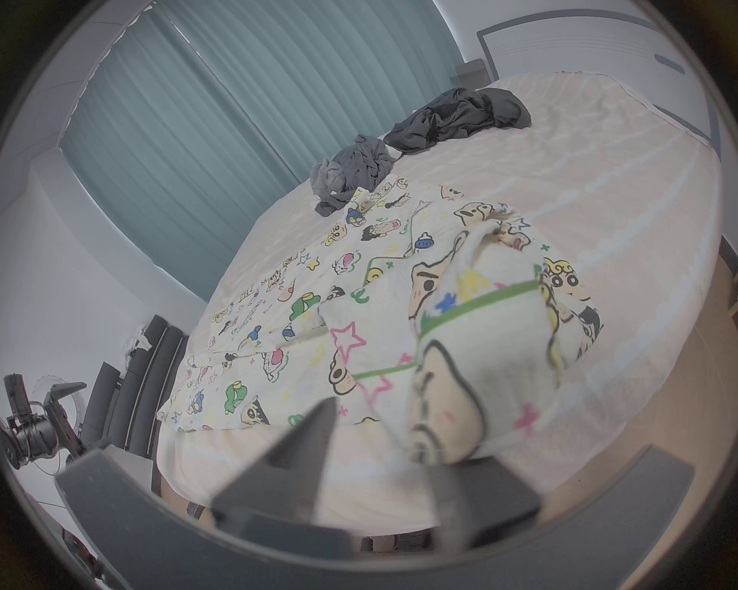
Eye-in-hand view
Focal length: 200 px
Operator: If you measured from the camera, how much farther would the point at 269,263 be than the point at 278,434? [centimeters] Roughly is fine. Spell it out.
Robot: Thirty-one centimetres.
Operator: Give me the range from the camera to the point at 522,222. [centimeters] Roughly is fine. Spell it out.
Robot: Sixteen centimetres.
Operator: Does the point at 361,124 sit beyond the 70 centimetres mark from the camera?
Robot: Yes.
